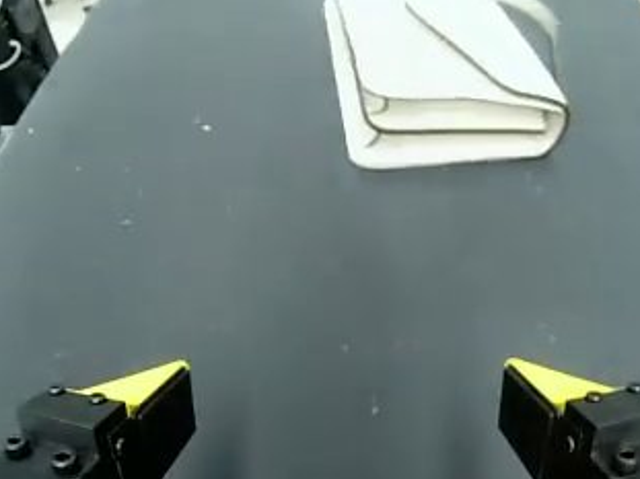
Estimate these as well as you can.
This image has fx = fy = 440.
Query: In this picture, how far from the camera is the bag at (447,56)?
Result: around 22.7 cm
Query: In this picture, how far from the camera is the point at (357,227)?
Result: around 23.4 cm
Query: In this picture, how far from the camera is the point at (182,188)?
Result: around 24.3 cm
Query: In this picture, how far from the camera is the point at (309,389)?
Result: around 19.0 cm
